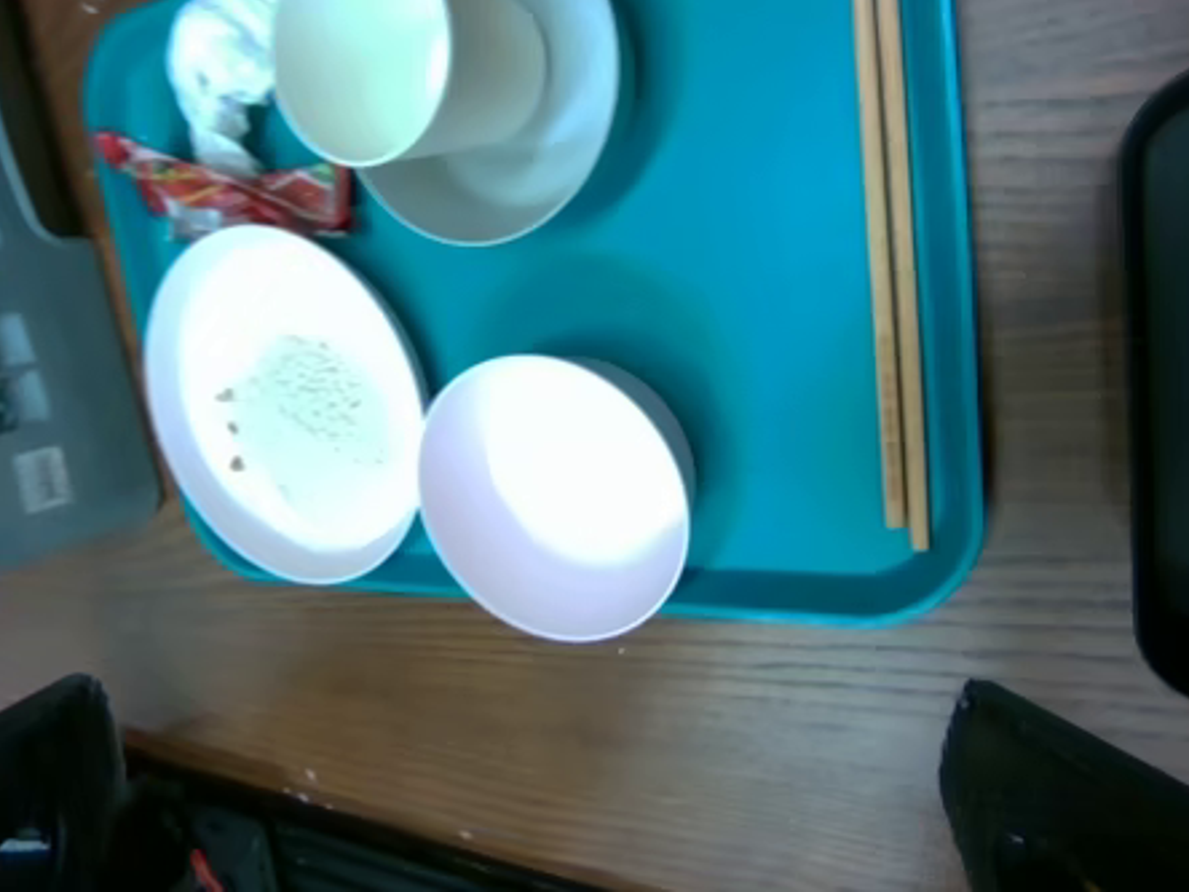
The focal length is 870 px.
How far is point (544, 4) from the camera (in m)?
0.330
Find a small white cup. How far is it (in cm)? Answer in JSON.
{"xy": [405, 46], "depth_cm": 27.4}
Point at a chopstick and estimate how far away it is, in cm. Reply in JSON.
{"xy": [893, 178], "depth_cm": 29.4}
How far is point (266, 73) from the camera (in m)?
0.384
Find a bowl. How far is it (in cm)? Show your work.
Location: (552, 448)
Edges: (422, 491), (687, 507)
Apparent span = sqrt((687 - 422)^2 + (507 - 491)^2) = 265 px
Actual span: about 11.3 cm
Depth = focal length * actual span / apparent span = 870 * 11.3 / 265 = 37.1 cm
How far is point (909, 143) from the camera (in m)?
0.291
